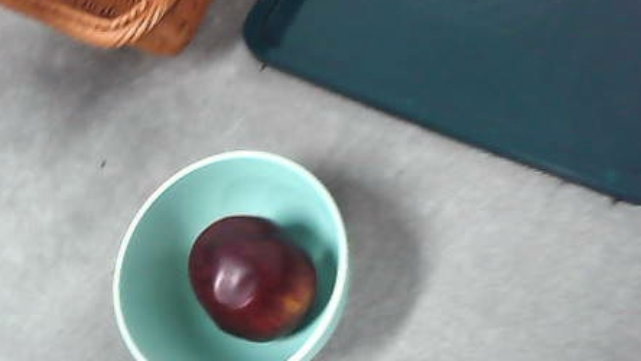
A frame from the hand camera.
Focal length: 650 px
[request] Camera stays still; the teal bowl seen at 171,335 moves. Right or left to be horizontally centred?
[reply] right
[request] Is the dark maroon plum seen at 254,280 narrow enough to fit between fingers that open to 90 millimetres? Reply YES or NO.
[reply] YES
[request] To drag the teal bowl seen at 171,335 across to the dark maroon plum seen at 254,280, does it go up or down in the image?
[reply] up
